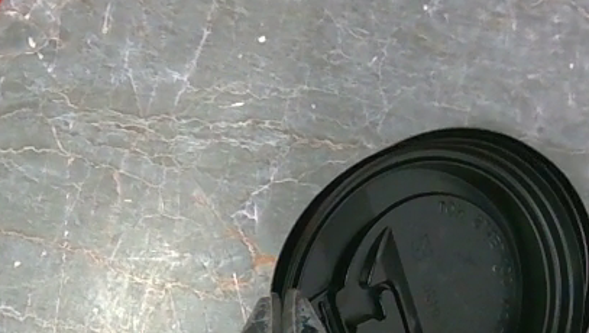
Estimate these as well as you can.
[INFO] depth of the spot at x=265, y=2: 256 mm
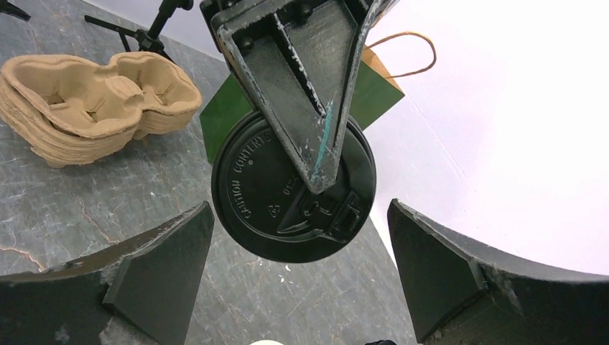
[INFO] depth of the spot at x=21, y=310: 51 mm
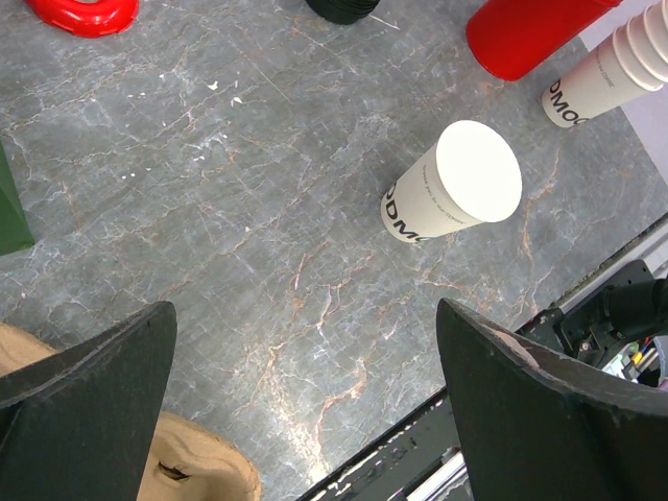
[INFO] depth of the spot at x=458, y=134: 375 mm
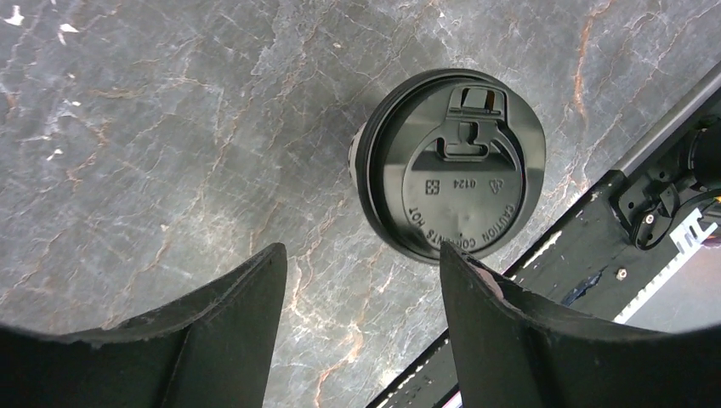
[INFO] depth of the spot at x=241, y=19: 233 mm
